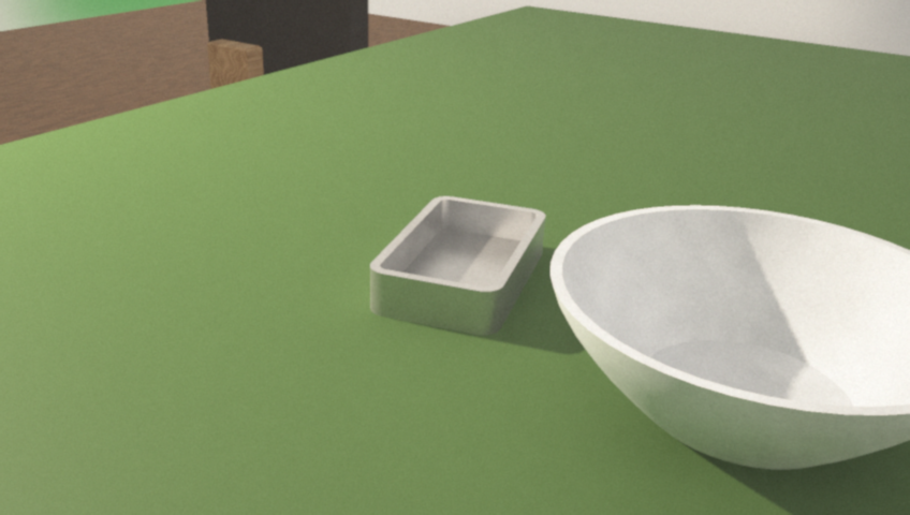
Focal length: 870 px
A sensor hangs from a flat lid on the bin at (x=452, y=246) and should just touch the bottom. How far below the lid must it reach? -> 11 mm
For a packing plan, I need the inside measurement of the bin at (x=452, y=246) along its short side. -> 35 mm
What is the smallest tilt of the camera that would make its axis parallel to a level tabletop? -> 25 degrees
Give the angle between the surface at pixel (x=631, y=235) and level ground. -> 62 degrees
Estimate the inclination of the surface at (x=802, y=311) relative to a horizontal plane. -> 49 degrees
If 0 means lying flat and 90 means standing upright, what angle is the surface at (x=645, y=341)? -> 45 degrees
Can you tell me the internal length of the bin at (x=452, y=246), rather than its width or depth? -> 61 mm
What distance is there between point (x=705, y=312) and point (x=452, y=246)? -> 91 mm
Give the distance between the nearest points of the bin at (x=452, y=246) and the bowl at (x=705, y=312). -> 24 mm
